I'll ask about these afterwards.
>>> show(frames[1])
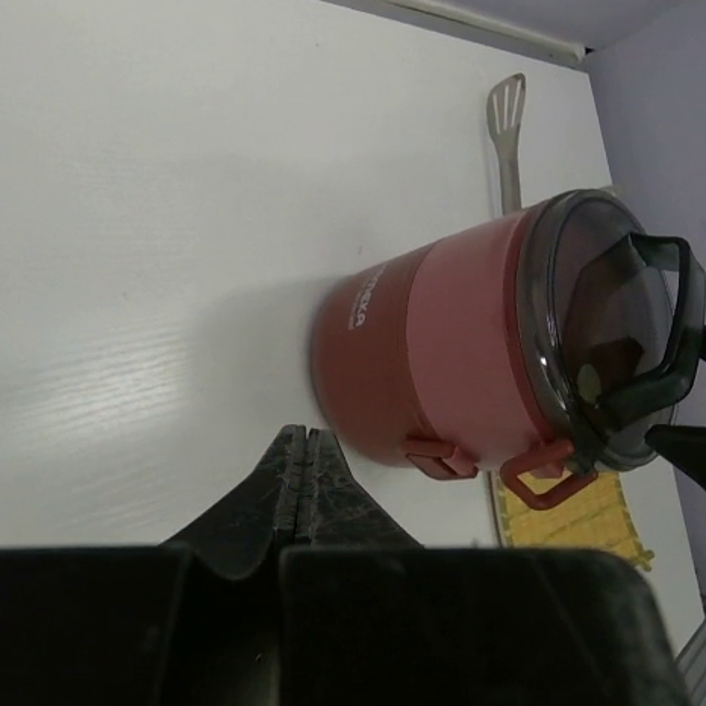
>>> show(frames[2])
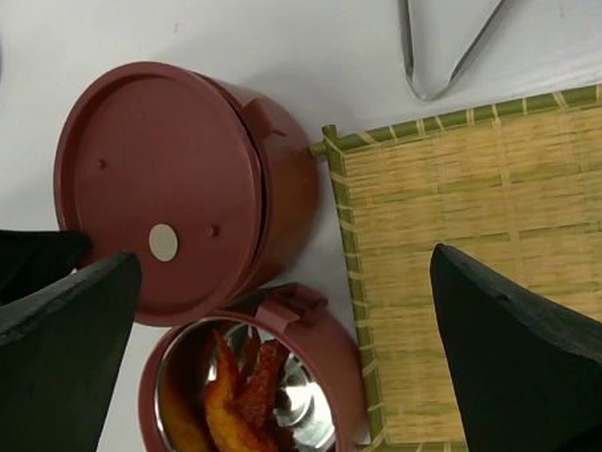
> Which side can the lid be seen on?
Left.
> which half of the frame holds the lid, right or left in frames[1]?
Right.
